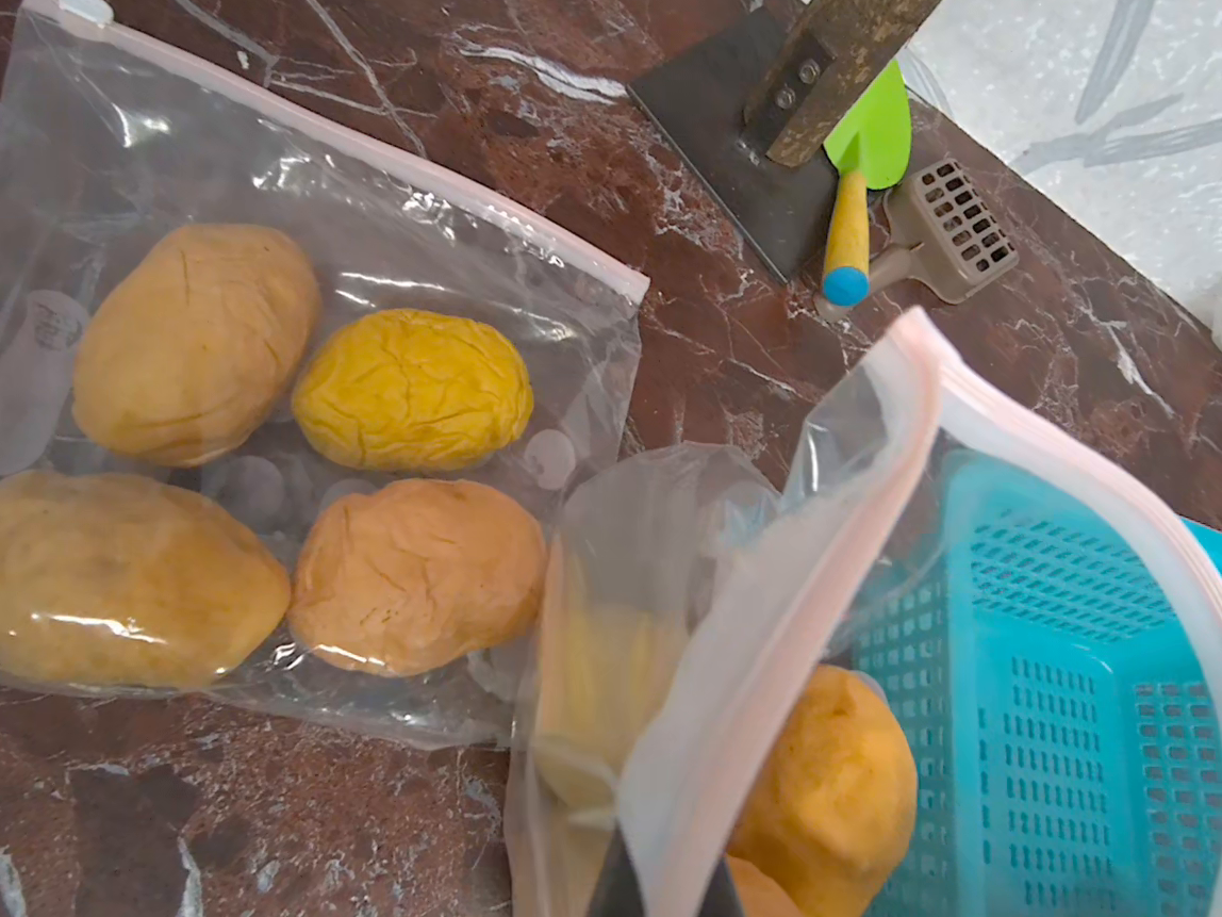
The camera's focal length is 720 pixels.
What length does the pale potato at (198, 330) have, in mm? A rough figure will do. 84
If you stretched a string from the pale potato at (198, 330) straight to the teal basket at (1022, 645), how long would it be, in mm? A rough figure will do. 427
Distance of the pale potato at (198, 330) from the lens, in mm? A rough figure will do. 227
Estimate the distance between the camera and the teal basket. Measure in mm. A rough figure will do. 416
